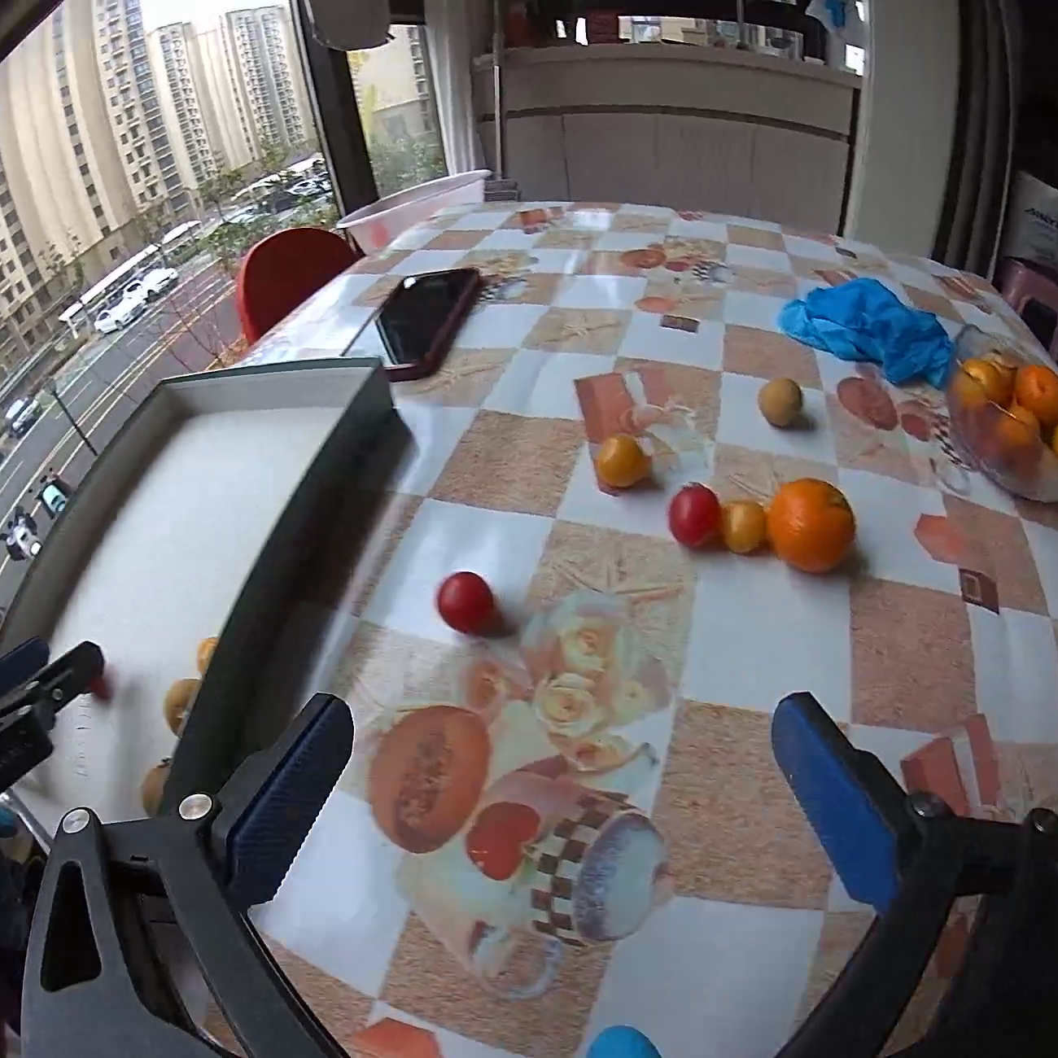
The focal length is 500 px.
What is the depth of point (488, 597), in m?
0.175
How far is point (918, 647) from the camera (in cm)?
16.1
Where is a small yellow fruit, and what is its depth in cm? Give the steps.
Location: (745, 526)
Edges: (742, 500), (746, 555)
Size in the image = sqrt((746 - 742)^2 + (555 - 500)^2) = 55 px
Actual size: about 2.2 cm
Distance from the camera = focal length * actual size / size in the image = 500 * 2.2 / 55 = 20.0 cm
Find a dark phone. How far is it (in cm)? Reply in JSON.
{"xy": [429, 320], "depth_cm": 32.2}
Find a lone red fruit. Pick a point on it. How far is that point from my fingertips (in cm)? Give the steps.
Where the fingertips would meet: pixel (565, 694), depth: about 12.9 cm
Lone red fruit: pixel (465, 601), depth: about 17.2 cm
Forward = object depth - fingertip depth = 17.2 - 12.9 = 4.3 cm
Right of the fingertips: about -3.4 cm
Down from the fingertips: about -2.1 cm
Straight-line distance = sqrt(forward^2 + right^2 + down^2) = sqrt(4.3^2 + (-3.4)^2 + (-2.1)^2) = 5.9 cm
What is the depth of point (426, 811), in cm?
14.6
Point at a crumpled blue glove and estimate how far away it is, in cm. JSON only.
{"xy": [871, 328], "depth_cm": 25.5}
